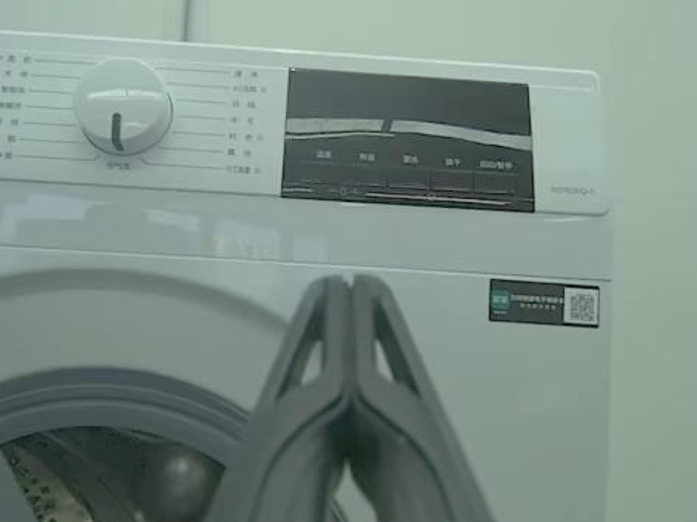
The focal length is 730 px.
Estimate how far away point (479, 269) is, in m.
0.41
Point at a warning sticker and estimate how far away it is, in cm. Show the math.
Position in the image: (522, 303)
Edge pixels: (490, 300), (600, 307)
Apparent size = sqrt((600 - 490)^2 + (307 - 300)^2) = 110 px
Real size: about 6.5 cm
Distance = focal length * real size / apparent size = 730 * 6.5 / 110 = 43.1 cm
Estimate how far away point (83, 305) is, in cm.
41.0
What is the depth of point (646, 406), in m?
1.09
